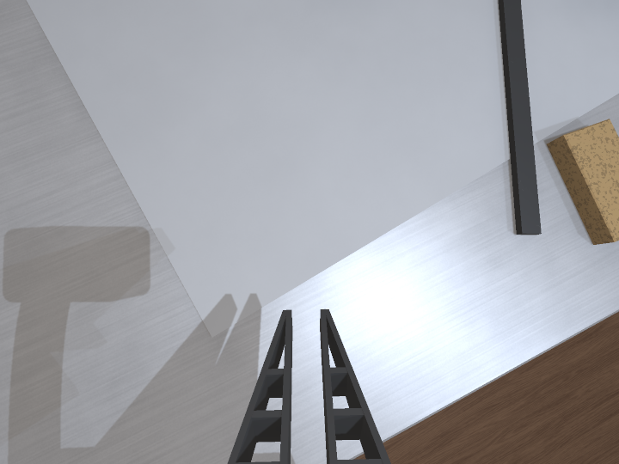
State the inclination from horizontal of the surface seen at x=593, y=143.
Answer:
~0 degrees.
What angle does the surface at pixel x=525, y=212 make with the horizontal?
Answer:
~0 degrees.
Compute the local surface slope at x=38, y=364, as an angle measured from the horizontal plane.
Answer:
~0 degrees.
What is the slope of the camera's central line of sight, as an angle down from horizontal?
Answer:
~80 degrees.
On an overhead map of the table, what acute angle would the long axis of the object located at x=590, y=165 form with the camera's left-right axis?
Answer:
~70 degrees.
